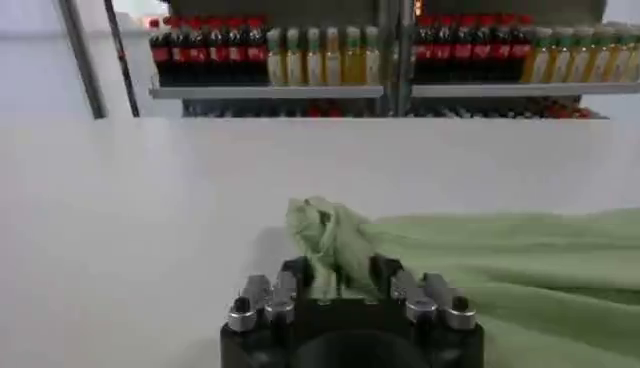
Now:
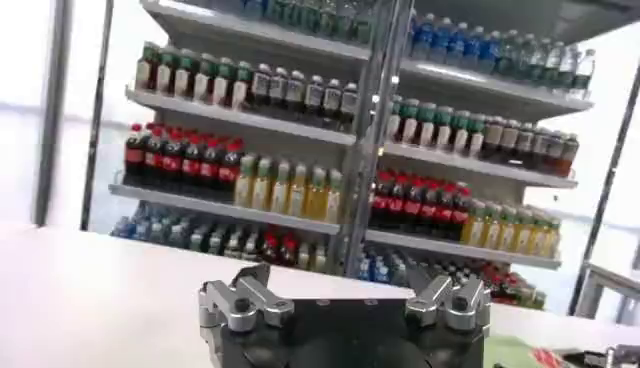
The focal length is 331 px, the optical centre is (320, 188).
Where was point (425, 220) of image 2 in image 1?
[478, 63]
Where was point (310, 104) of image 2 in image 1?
out of view
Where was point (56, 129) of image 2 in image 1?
[83, 47]
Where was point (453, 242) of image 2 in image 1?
[513, 83]
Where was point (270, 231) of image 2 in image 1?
[313, 108]
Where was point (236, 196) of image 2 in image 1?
[271, 76]
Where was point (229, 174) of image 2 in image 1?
[258, 54]
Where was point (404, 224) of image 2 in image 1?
[454, 72]
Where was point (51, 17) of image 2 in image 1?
out of view
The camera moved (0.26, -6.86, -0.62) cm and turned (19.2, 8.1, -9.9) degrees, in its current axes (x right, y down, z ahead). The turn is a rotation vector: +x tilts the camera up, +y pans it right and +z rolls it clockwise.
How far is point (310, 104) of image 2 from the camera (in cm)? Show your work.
Match in image 1: out of view, so can't triangulate
Depth: about 132.2 cm
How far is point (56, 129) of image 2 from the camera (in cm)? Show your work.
Match in image 1: (83, 47)
Lens distortion: small
Without the rotation = (83, 47) rotated by (-19.2, -8.1, 9.9) degrees = (54, 116)
Parallax in y = 116 - 129 = -13 px
Pixels from centre = 116 - 188 = -72 px
Depth = (focal length * move down - pixels from centre * move ahead) / parallax = (331 * (-6.86) - (-72) * (-0.62)) / (-13) = (-2270.66 - 44.64) / (-13) = -2315.3 / (-13) = 178.1 cm
